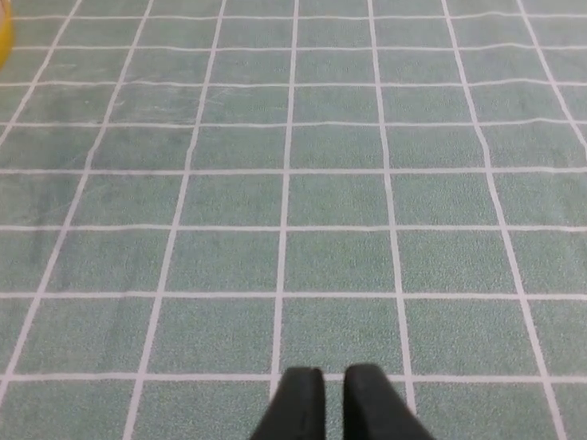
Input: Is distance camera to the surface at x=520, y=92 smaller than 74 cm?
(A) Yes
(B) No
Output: A
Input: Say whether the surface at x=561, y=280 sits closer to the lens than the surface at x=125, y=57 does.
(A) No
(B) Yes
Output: B
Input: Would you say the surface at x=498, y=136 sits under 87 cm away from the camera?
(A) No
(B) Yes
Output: B
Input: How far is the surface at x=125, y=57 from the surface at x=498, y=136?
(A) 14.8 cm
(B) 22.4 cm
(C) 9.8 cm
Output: B
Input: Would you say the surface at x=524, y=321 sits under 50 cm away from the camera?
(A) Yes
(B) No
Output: A
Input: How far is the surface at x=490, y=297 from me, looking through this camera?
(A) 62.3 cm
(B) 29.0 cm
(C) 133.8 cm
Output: B
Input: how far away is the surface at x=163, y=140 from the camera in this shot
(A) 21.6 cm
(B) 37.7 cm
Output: B
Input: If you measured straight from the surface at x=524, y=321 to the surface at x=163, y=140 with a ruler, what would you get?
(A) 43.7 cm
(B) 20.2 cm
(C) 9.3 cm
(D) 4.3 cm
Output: B
